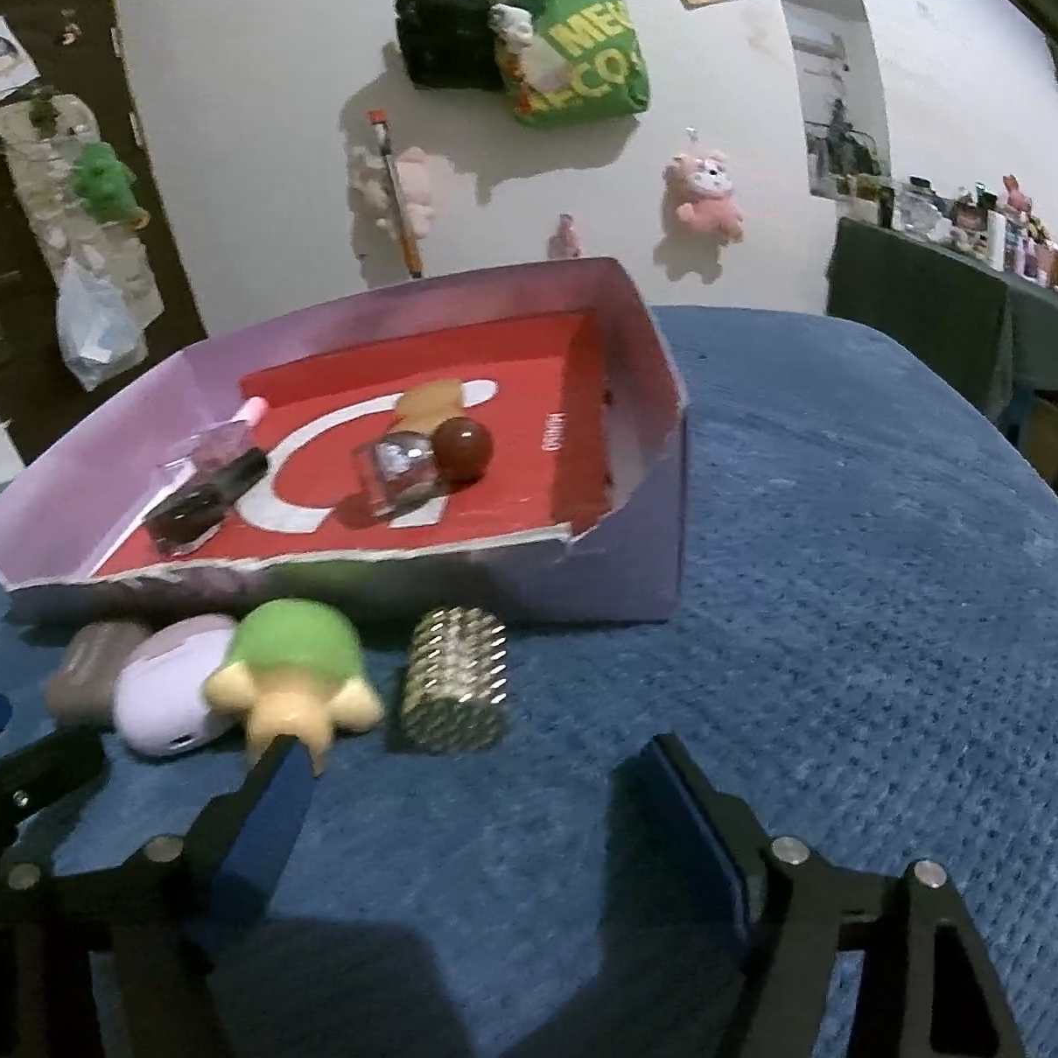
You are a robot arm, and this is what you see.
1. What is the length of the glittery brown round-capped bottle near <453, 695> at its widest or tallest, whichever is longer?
3.6 centimetres.
